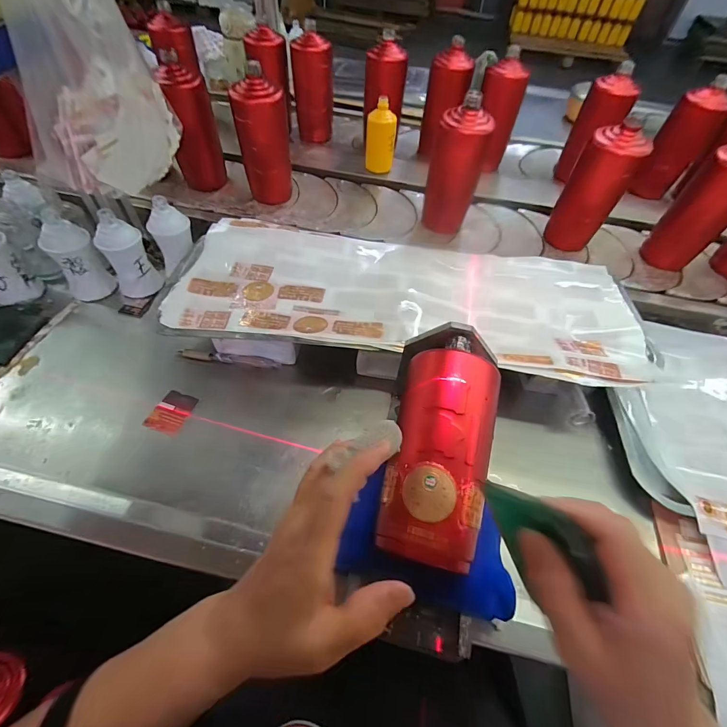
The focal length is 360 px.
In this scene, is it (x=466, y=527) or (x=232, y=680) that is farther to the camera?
(x=466, y=527)

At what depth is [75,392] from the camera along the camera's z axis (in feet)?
1.410

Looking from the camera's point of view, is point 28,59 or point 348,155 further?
point 348,155

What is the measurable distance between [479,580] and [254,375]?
0.333 m

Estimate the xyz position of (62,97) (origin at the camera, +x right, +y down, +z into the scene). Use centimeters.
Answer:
(-30.4, -26.9, 36.0)

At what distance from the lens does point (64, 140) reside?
14.49 inches

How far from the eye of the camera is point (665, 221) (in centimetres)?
57.0

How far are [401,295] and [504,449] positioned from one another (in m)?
0.265

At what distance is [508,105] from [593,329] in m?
0.476

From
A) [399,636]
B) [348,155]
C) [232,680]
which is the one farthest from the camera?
[348,155]

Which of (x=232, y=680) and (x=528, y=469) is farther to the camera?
(x=528, y=469)

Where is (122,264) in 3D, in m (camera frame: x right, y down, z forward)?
(-0.338, -0.140, 0.500)

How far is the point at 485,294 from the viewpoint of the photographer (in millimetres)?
492

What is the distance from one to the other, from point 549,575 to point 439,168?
1.826 ft

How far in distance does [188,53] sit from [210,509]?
92.3 centimetres

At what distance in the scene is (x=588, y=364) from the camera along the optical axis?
1.326ft

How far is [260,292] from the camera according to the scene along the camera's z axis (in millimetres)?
480

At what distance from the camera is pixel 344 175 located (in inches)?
28.18

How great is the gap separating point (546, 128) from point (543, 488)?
5.826 feet

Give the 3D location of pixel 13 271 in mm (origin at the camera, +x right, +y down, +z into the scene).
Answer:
(-476, -125, 484)

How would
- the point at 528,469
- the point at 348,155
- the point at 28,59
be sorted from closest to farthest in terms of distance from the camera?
the point at 28,59 < the point at 528,469 < the point at 348,155

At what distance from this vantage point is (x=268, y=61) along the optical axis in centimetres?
71.6

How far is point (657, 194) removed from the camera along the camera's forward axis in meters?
0.723
